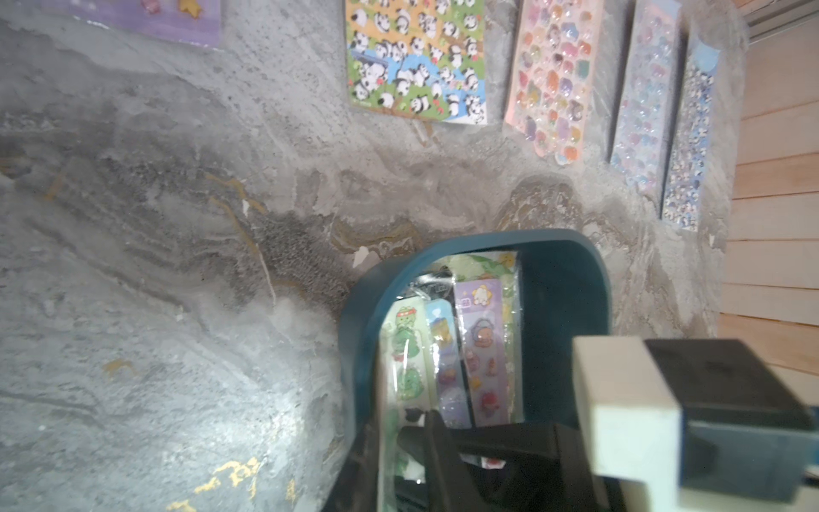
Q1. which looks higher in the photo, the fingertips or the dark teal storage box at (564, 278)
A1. The dark teal storage box at (564, 278)

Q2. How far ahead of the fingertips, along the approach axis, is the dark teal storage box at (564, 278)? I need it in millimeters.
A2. Around 97 mm

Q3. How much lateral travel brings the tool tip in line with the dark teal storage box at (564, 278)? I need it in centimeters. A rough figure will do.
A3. Right 10 cm

